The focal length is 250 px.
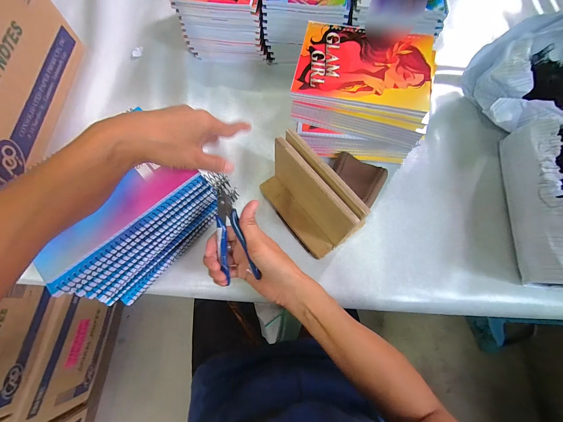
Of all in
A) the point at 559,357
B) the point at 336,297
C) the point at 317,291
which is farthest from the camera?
the point at 559,357

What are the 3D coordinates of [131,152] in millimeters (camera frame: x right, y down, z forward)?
(-123, -48, 202)

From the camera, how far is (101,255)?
0.28 metres

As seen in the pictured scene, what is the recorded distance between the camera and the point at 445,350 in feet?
3.67

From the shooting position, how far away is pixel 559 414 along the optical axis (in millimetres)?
1022

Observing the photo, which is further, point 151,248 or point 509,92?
point 509,92

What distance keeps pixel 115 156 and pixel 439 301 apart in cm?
44.0

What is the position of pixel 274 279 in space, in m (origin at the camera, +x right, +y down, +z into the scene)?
(-0.008, 0.079, 0.284)

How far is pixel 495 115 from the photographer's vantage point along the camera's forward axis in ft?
1.40

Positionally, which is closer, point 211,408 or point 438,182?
point 211,408

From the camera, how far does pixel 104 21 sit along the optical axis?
577mm

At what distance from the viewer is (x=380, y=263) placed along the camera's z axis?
15.01 inches

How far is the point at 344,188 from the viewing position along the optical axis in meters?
0.31

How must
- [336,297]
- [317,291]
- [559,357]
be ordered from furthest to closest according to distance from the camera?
[559,357]
[336,297]
[317,291]

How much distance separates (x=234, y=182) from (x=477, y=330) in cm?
132.0

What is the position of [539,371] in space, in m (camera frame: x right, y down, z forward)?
(1.069, 0.666, 1.020)

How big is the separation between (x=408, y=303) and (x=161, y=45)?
2.316 feet

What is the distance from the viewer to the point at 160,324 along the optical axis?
1137mm

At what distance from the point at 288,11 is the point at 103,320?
1174mm

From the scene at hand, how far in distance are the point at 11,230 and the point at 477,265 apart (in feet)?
1.77

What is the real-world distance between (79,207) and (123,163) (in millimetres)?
48

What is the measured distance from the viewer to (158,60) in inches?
21.06

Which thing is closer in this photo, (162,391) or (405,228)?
(405,228)
